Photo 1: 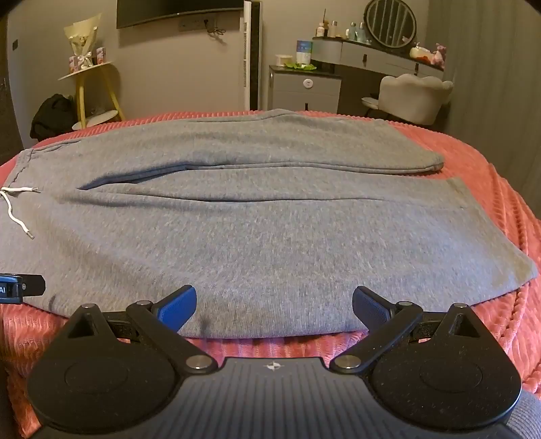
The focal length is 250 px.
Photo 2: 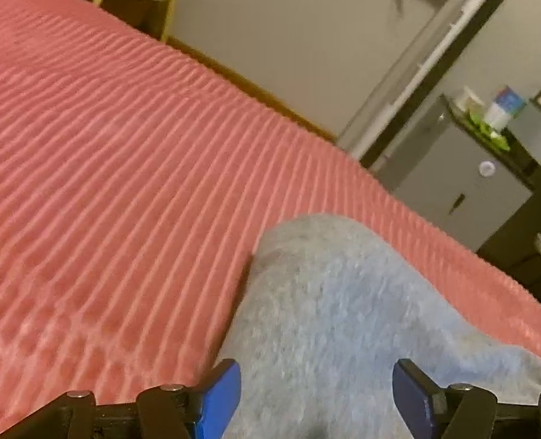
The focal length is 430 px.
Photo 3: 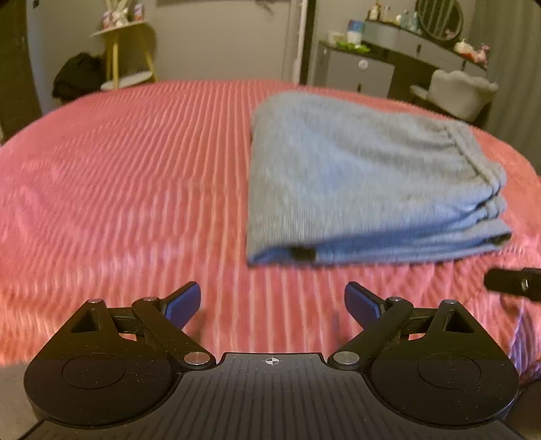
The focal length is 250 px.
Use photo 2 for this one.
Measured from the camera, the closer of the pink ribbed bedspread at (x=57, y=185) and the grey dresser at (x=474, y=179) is the pink ribbed bedspread.
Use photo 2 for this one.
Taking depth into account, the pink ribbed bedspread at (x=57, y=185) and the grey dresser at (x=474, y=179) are 130.9 centimeters apart.
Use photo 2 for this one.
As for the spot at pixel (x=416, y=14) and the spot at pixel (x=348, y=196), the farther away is the spot at pixel (x=416, y=14).
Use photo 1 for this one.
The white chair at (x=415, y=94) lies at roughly 104.5 centimeters from the camera.
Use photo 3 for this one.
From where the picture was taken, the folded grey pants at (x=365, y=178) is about 22.0 centimeters away.
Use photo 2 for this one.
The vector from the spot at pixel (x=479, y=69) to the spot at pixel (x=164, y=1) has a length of 132.3 centimeters.
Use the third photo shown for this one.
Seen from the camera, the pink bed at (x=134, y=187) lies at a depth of 25.5 centimeters.
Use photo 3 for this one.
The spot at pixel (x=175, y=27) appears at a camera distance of 127.8 centimeters.
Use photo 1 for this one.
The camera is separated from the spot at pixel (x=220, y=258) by 25.5 centimeters.
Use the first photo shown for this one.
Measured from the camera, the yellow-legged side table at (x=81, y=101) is 115.7 centimeters away.
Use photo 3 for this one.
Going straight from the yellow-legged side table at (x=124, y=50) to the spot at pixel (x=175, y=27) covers 43.6 centimeters.
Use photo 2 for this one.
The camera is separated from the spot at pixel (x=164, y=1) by 162.5 centimeters.
